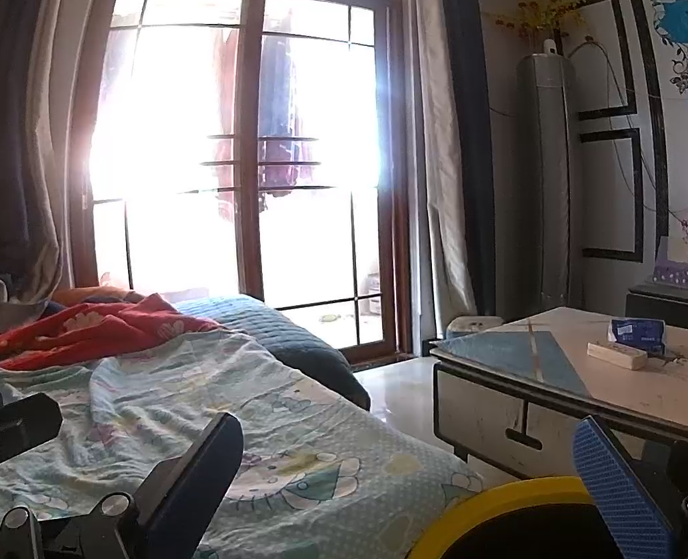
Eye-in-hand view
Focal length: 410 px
Q1. What distance separates the spot at pixel (329, 350) from the camera?
[A] 105 cm
[B] 70 cm
[C] 157 cm
A1. A

Q2. What distance separates the spot at pixel (612, 166) from the camera?
[A] 43 cm
[B] 94 cm
[C] 205 cm
[D] 451 cm
A2. C

Q3. What distance separates the spot at pixel (585, 328) from the camera?
[A] 188 cm
[B] 111 cm
A3. B

Q4. What distance separates the spot at pixel (259, 78) from the camera?
[A] 188 cm
[B] 403 cm
A4. A

